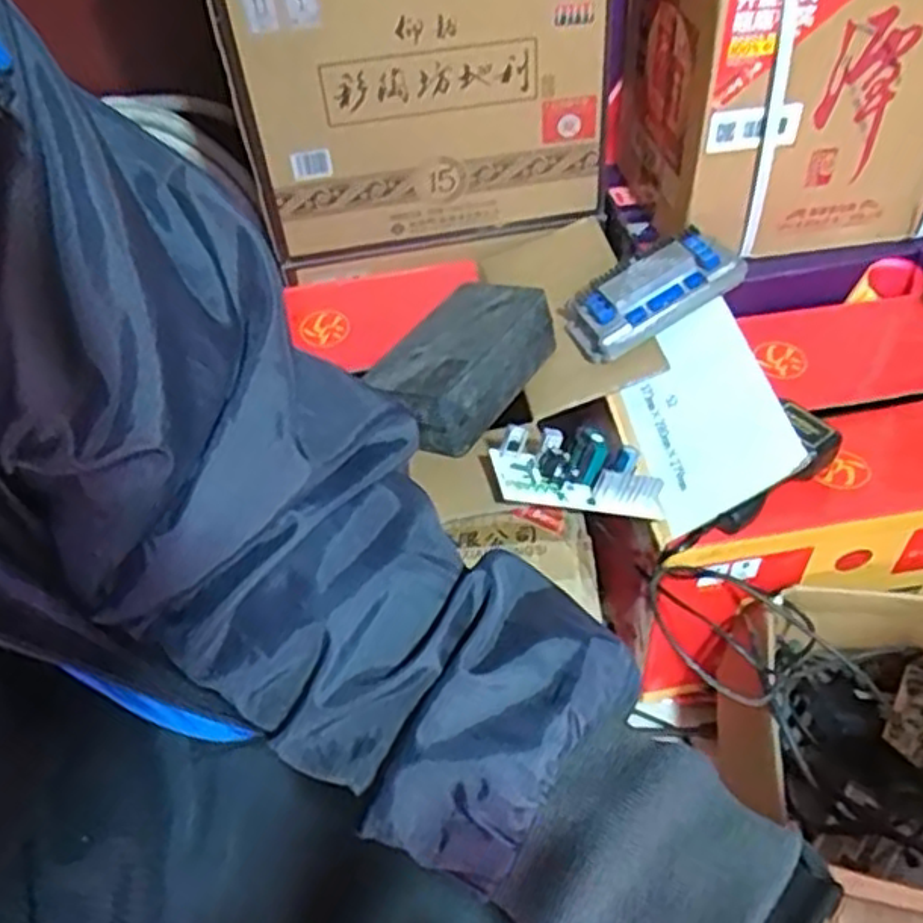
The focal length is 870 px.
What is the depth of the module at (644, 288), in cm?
86.6
